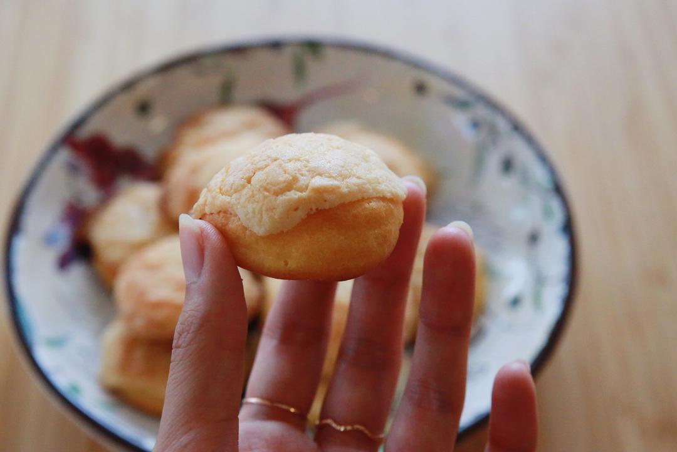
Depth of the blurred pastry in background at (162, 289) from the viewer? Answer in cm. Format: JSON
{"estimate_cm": 29.2}
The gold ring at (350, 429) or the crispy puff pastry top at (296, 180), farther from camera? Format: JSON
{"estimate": "gold ring"}
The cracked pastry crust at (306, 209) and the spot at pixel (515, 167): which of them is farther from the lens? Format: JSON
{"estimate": "spot at pixel (515, 167)"}
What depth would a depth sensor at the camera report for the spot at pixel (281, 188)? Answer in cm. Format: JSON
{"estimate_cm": 20.2}
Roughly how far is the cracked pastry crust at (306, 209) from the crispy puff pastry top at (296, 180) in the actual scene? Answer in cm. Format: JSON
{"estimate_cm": 0.7}
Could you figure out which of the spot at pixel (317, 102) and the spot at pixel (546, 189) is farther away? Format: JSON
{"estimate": "spot at pixel (317, 102)"}
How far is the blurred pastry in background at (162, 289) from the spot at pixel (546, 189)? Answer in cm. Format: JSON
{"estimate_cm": 14.7}
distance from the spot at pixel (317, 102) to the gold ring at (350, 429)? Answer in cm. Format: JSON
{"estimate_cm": 16.4}
